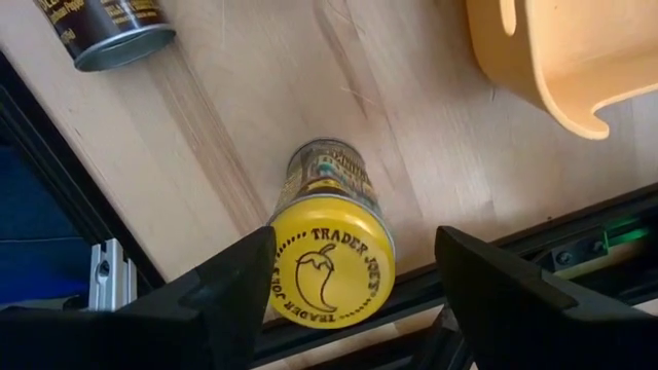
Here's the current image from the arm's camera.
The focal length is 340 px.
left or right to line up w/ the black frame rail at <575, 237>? Right
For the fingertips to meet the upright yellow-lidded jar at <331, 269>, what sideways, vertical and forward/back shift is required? Left by 0.9 cm, down by 0.8 cm and back by 0.4 cm
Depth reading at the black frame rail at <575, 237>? About 20.5 cm
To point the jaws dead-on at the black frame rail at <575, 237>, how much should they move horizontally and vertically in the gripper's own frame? Right by 14.2 cm and down by 4.8 cm
